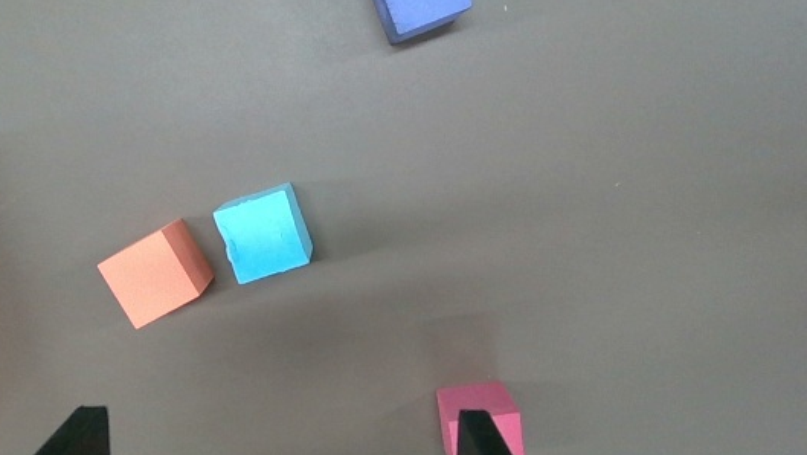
Prompt: In the camera view, which side of the red block at (475,397), left or right, faces toward the gripper?
a) left
b) right
Response: a)

Prompt: Suppose a light puff of air blows the sky-blue block at (263,235) slightly toward the camera's left. Do the sky-blue block at (263,235) and the red block at (475,397) end up further apart or closer together?
a) further apart
b) closer together
Response: a)

Prompt: If you scatter-plot the objects' pixel coordinates on matplotlib's default y-up axes without inverting them, which of the sky-blue block at (263,235) or the red block at (475,397) is plotted higher?
a) the red block
b) the sky-blue block
Response: a)

